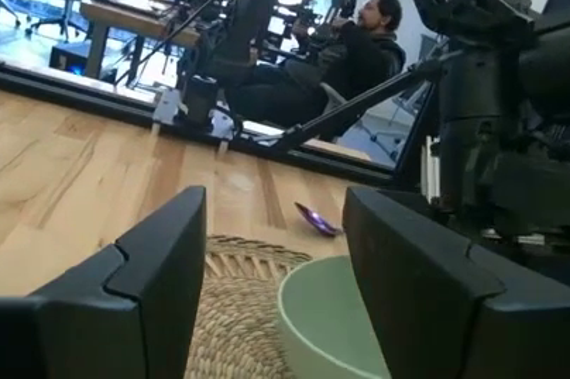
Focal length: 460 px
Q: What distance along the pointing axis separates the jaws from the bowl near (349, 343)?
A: 17.0 centimeters in the pointing direction.
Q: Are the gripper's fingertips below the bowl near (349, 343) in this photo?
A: No.
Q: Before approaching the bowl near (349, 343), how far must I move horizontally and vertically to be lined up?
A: 7.3 centimeters to the right and 21.2 centimeters down, roughly.
